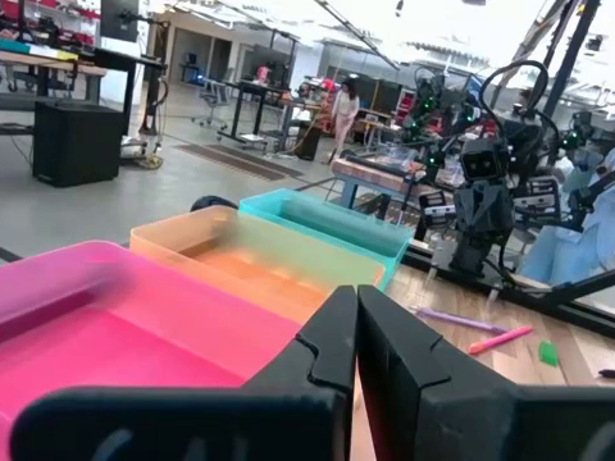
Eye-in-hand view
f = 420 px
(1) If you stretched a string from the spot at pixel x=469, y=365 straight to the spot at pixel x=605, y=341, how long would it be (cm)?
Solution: 74.3 centimeters
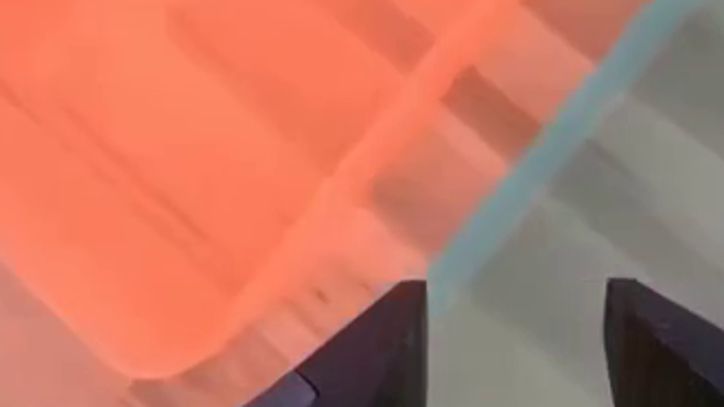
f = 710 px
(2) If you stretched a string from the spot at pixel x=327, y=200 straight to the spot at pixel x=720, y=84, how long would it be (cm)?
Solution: 14.0 centimeters
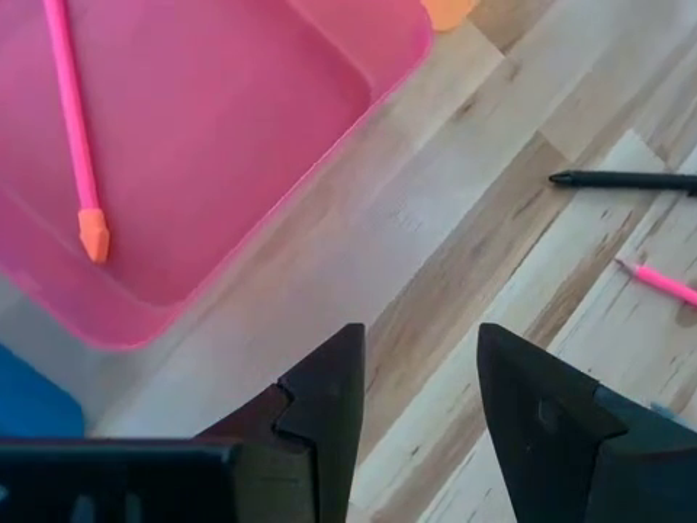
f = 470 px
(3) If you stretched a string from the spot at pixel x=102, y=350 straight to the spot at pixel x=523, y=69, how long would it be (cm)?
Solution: 27.7 centimeters
